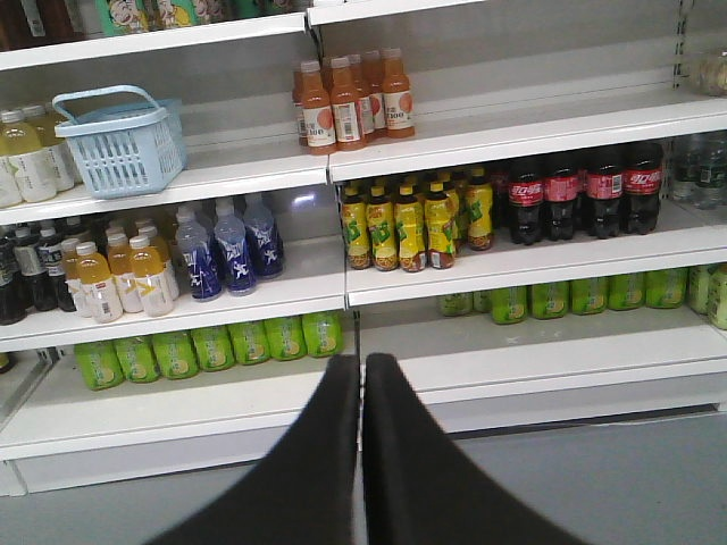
**What depth does the camera see the spot at (22, 416) at? A rough figure will do.**
Somewhere near 1433 millimetres.

**What depth does the camera see the spot at (378, 237) at? A rough figure will do.**
Somewhere near 1145 millimetres.

**What depth does the camera see the spot at (227, 57) at? A rough figure will do.**
Somewhere near 1410 millimetres.

**What depth does the camera see the spot at (675, 525) at? A rough figure will do.**
Somewhere near 1095 millimetres.

**What depth does the camera see the spot at (243, 239) at? A rough figure will do.**
Somewhere near 1156 millimetres.

**What depth does the camera see the spot at (99, 380) at? A rough figure will do.**
Somewhere near 1308 millimetres.

